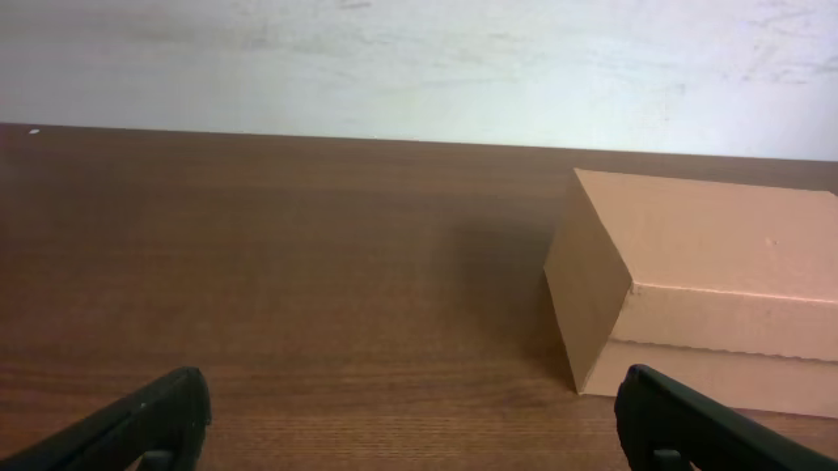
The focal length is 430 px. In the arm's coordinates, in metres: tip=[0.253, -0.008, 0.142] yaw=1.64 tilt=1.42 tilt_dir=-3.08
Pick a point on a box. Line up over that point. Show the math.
Box: pixel (690, 267)
Spot straight below the gripper: below the image
Error right in the image: about 0.158 m
Error up in the image: about 0.127 m
Image right, in the arm's axes = (cos(yaw), sin(yaw)) = (cos(1.64), sin(1.64)) = (-0.069, 0.998)
Image up, in the arm's axes = (-sin(yaw), cos(yaw)) = (-0.998, -0.069)
Move = error right * image right + error up * image up = 0.158 * (-0.069, 0.998) + 0.127 * (-0.998, -0.069) = (-0.138, 0.149) m
Target = tip + move = (0.253, -0.008) + (-0.138, 0.149) = (0.115, 0.141) m
Length of the move = sqrt((-0.138)^2 + 0.149^2) = 0.203 m
Already lined up (within 0.02 m)? 0.203 >= 0.02, so no
